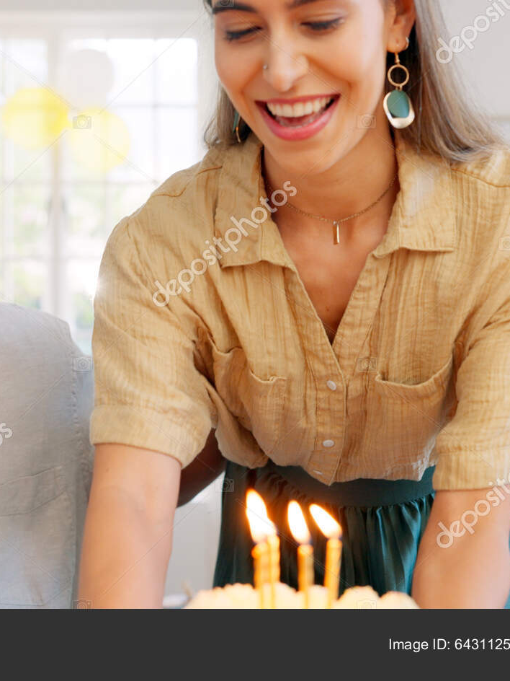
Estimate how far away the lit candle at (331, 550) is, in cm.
68.8
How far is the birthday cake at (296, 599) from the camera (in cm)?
68.7
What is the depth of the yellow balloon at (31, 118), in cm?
368.6
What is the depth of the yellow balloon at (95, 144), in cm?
391.5
